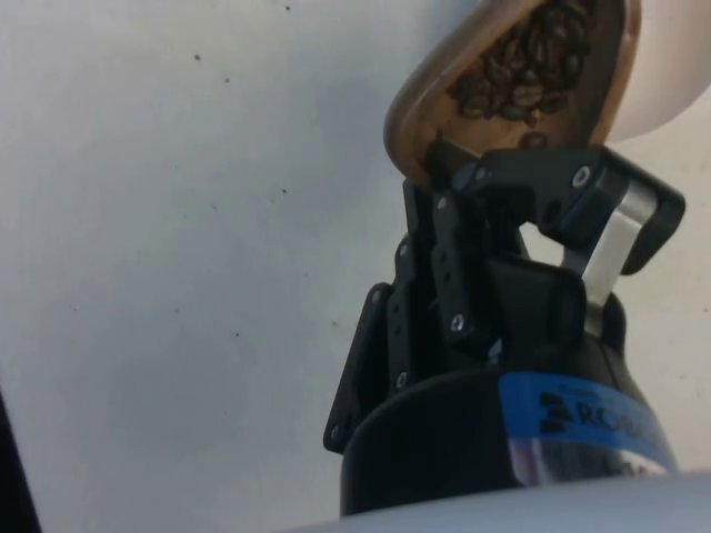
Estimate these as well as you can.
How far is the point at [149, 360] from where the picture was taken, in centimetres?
Roughly 48.5cm from the viewpoint.
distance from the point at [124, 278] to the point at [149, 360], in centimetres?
approx 6.6cm
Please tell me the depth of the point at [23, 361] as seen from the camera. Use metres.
The point at [23, 361] sits about 0.494m away.
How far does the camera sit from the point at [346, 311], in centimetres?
Depth: 45.4cm.
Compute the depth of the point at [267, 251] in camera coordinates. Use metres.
That's 0.438m.
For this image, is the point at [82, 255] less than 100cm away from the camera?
yes
